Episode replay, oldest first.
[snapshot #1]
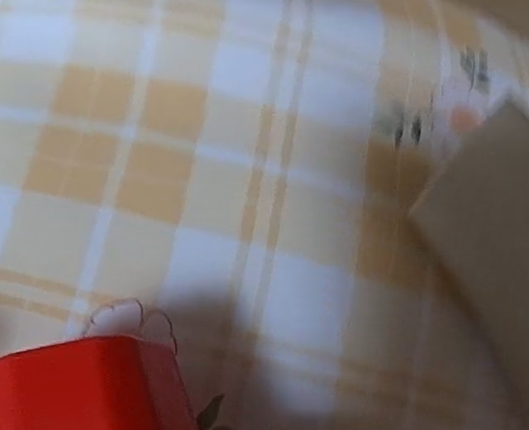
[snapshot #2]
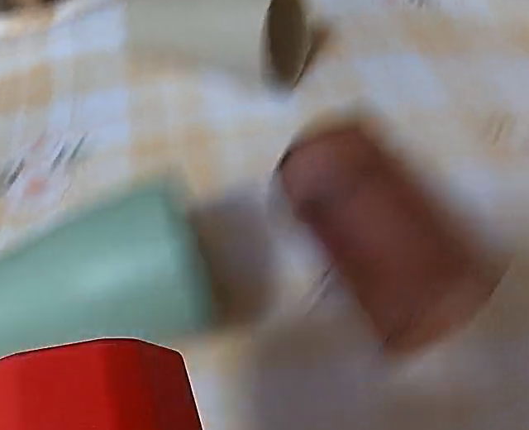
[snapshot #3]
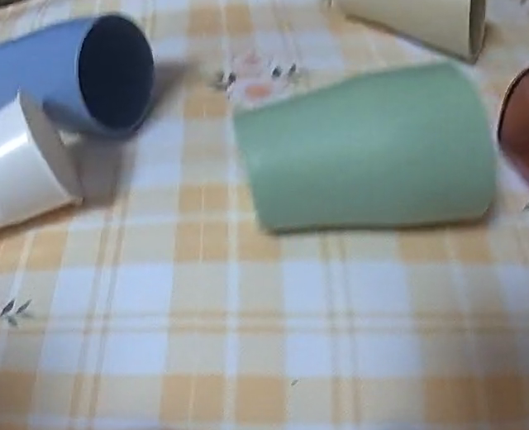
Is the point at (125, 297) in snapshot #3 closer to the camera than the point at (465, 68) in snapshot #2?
yes
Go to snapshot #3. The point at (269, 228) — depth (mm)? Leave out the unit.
223
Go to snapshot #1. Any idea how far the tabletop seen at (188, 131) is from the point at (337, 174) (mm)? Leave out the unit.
48
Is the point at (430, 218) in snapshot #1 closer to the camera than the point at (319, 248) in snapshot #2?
yes
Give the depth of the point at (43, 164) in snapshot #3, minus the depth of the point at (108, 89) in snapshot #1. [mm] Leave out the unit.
55
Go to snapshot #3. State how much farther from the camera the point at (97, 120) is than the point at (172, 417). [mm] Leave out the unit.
82
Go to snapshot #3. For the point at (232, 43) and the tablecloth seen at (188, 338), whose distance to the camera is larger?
point at (232, 43)
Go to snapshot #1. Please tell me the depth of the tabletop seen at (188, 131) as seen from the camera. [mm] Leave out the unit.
158
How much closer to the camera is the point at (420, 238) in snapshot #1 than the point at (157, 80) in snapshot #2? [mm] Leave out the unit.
170
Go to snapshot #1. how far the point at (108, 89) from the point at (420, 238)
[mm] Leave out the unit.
110
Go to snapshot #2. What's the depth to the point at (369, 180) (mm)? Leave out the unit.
203
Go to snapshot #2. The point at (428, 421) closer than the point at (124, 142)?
yes
